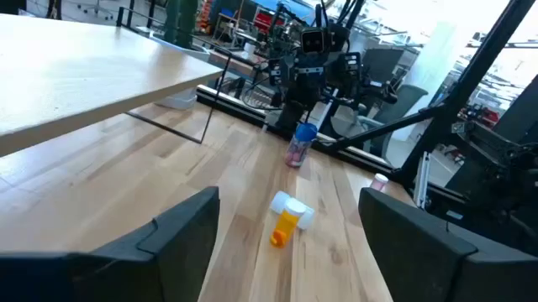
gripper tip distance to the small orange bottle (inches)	8.8
